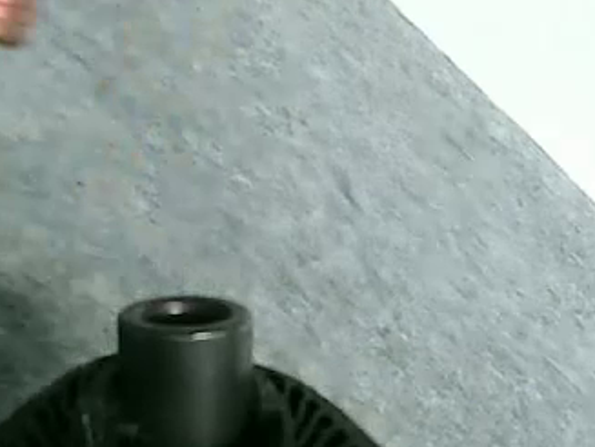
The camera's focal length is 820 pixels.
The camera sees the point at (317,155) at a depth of 29.9 cm.
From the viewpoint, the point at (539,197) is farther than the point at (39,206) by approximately 17.8 cm.
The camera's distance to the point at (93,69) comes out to 25.3 cm.
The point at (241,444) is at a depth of 11.3 cm.
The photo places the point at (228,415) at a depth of 11.1 cm.
